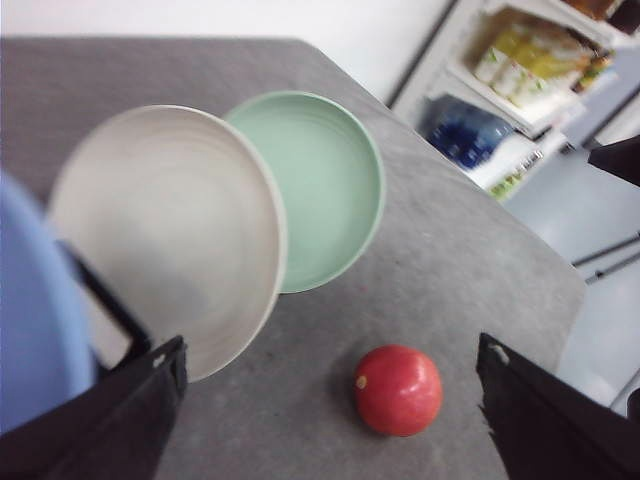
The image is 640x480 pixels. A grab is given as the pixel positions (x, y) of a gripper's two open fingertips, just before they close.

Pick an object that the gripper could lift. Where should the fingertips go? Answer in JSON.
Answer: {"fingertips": [[364, 350], [428, 431]]}

